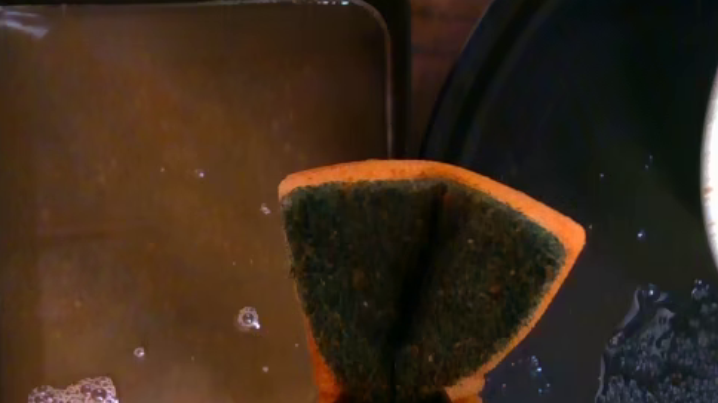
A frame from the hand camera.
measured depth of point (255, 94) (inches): 7.7
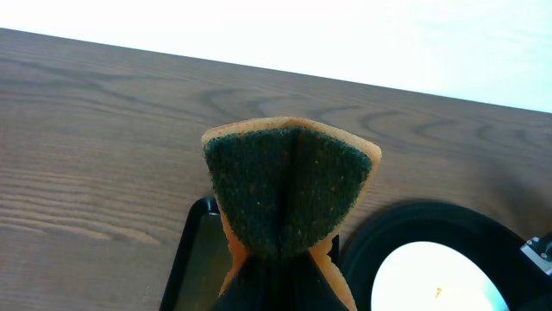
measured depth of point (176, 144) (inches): 16.7
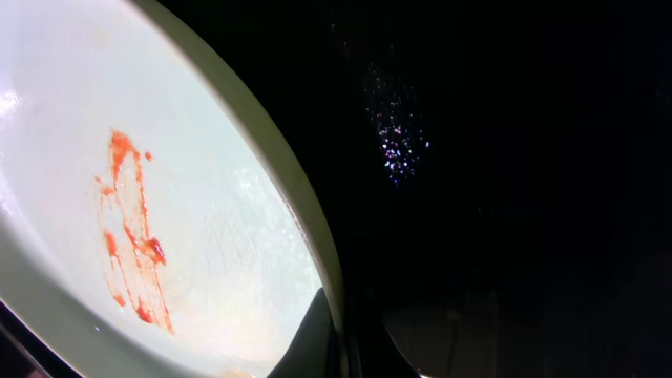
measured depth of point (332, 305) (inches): 3.3
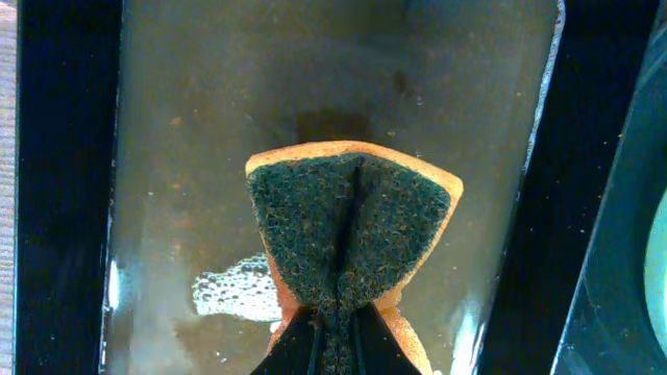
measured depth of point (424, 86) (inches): 5.4
